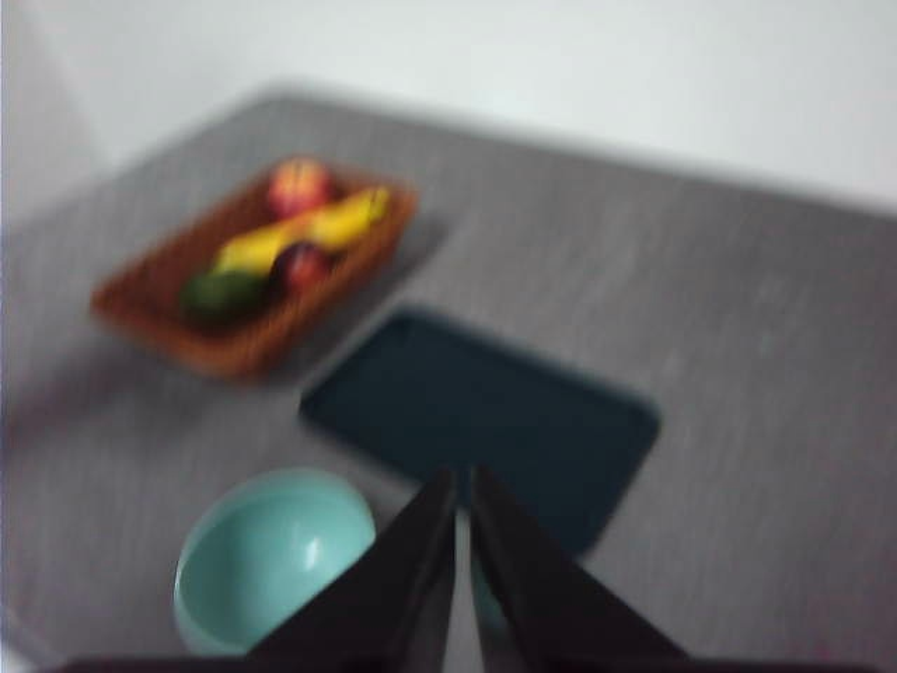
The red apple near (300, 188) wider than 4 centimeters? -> yes
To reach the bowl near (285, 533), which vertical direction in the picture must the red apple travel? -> down
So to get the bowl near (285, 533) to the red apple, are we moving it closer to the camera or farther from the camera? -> farther
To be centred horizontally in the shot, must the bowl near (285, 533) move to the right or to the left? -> right
